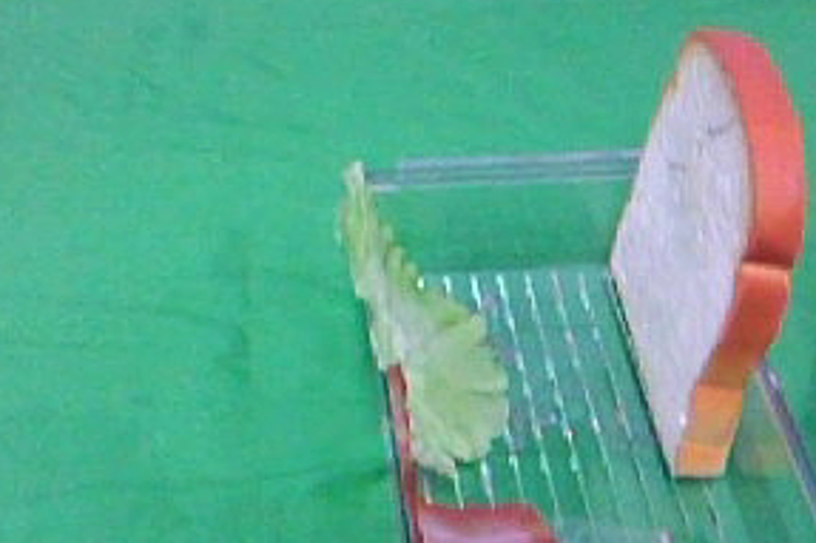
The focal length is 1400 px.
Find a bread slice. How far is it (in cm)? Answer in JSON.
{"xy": [715, 214], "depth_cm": 45.7}
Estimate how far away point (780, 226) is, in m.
0.43
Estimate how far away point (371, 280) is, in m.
0.52
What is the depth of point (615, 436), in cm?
51.4
